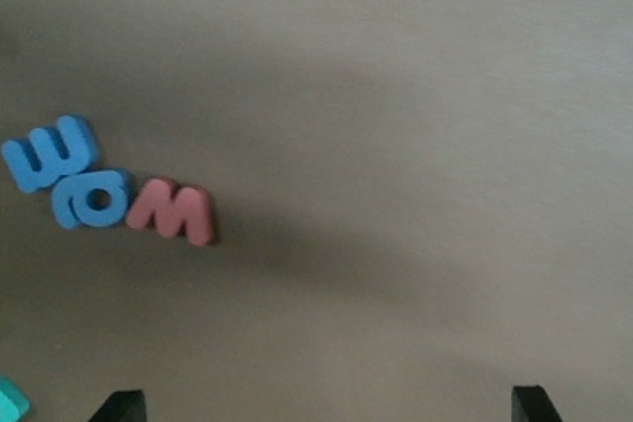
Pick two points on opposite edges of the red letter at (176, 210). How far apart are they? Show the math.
Physical span ~ 3.3 cm
Edges: (137, 200), (211, 219)
Span in pixels = sqrt((211 - 137)**2 + (219 - 200)**2) = 76 px
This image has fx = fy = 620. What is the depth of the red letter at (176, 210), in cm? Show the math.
Depth = focal length * physical span / span in pixels = 620 * 3.3 / 76 = 26.9 cm
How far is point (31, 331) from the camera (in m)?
0.283
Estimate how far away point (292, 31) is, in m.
0.256
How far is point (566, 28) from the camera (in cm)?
25.1
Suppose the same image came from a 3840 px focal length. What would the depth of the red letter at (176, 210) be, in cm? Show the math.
Depth = focal length * physical span / span in pixels = 3840 * 3.3 / 76 = 166.7 cm
